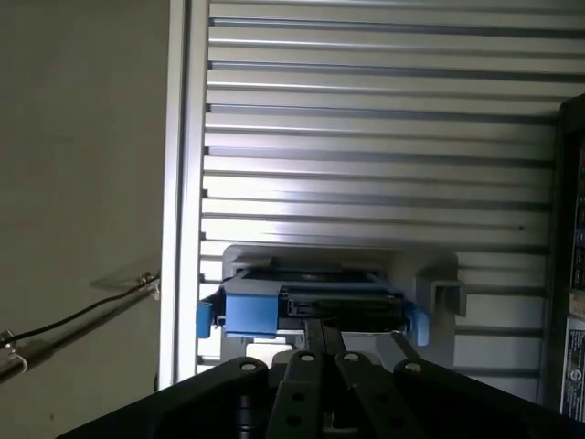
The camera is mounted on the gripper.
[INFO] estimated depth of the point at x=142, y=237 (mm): 1134
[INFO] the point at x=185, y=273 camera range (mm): 344
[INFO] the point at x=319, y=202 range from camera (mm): 341
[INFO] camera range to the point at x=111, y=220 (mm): 1139
